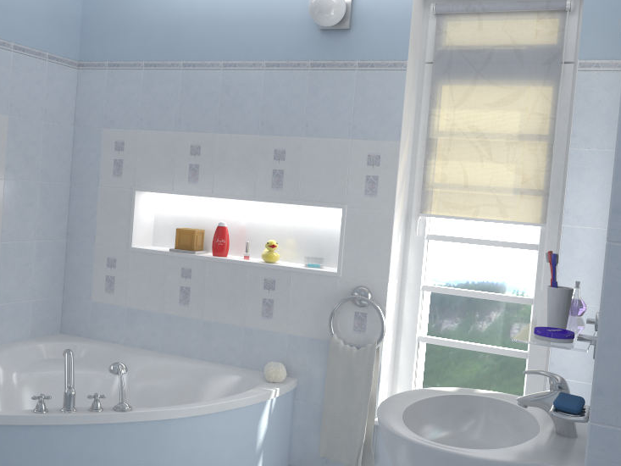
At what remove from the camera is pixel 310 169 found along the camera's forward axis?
3.76m

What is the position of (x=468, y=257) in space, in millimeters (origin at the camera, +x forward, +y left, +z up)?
(3659, -767, -121)

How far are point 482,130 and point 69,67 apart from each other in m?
2.35

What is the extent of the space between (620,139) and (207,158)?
2868mm

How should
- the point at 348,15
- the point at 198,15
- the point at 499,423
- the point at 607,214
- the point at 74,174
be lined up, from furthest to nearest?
the point at 74,174 → the point at 198,15 → the point at 348,15 → the point at 607,214 → the point at 499,423

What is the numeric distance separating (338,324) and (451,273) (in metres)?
0.61

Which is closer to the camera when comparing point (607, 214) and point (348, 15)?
point (607, 214)

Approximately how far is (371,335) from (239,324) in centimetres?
73

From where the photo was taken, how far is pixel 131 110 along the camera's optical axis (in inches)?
165

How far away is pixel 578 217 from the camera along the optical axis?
3.27 metres

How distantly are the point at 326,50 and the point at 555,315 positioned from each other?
2.31 meters

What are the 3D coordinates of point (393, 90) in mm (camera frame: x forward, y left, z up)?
(3587, -395, 680)

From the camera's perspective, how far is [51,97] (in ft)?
13.7

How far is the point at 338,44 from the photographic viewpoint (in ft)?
12.1

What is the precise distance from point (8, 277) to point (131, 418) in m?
1.43

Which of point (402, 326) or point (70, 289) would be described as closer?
point (402, 326)

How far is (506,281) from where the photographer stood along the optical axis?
3590mm

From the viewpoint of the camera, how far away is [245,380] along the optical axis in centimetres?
380

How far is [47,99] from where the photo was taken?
4.14 metres

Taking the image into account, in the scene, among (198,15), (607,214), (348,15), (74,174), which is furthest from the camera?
(74,174)

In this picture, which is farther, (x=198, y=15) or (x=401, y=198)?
(x=198, y=15)

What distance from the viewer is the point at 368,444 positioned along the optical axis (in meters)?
3.62

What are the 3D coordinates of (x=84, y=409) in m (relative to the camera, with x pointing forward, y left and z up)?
(3.00, 0.91, -0.71)
